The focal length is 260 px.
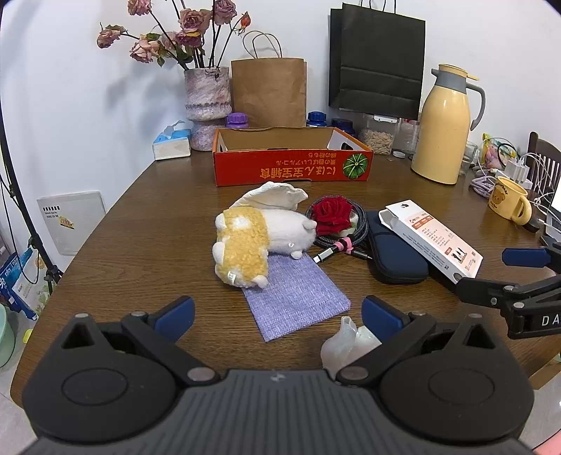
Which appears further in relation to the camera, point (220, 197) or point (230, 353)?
point (220, 197)

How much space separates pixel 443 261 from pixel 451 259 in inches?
0.43

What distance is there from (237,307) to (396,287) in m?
0.184

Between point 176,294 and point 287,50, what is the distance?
0.715m

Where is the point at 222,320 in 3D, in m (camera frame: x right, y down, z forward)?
(-0.056, 0.086, 0.245)

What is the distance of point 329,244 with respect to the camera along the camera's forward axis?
330 millimetres

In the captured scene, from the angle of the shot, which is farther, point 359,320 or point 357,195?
point 357,195

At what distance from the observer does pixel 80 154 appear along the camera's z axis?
2.444ft

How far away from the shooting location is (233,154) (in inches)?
17.96

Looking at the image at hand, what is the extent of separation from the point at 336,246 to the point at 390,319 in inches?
8.69

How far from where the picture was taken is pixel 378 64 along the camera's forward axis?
56.1 cm

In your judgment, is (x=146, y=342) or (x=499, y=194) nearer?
(x=146, y=342)

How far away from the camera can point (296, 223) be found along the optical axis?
0.986 feet

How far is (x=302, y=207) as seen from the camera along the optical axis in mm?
435

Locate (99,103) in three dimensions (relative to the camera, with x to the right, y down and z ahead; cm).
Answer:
(-61.0, -44.4, 65.1)

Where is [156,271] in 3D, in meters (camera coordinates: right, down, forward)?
(-0.150, 0.047, 0.297)

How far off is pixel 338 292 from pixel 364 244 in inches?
3.85

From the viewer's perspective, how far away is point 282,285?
280 mm

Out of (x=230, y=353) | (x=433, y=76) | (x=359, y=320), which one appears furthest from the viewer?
(x=433, y=76)

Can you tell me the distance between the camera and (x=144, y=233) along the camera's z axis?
36.2 cm

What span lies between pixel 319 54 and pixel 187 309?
78.5cm

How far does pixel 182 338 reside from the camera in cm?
22.3

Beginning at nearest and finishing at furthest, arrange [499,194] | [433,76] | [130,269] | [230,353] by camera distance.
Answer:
1. [230,353]
2. [130,269]
3. [499,194]
4. [433,76]
